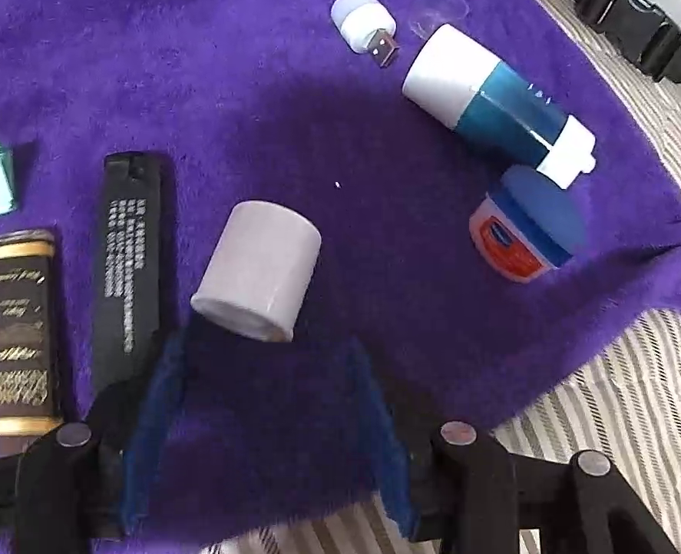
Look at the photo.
range to the spot at <418, 227>: 6.5 inches
estimated depth of the spot at <81, 102>: 6.1 inches
closer to viewer the spot at <599, 479> vs the spot at <411, 174>: The spot at <599, 479>
depth order the spot at <160, 149> vs the spot at <626, 18> - farther: The spot at <626, 18>
the spot at <81, 102> / the spot at <626, 18> distance: 12.9 inches
measured depth of the spot at <42, 147>: 5.7 inches
